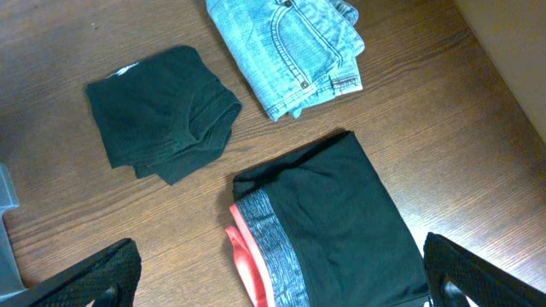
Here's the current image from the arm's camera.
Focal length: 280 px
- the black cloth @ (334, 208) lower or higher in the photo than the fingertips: higher
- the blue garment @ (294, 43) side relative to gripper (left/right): right
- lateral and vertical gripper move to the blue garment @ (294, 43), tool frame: right: 2.9 centimeters / up: 5.2 centimeters
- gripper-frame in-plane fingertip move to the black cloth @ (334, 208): right: 7.7 centimeters / down: 13.1 centimeters
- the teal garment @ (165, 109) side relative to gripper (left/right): left
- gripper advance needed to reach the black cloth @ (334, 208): 20.7 centimeters
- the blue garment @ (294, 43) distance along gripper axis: 30.5 centimeters
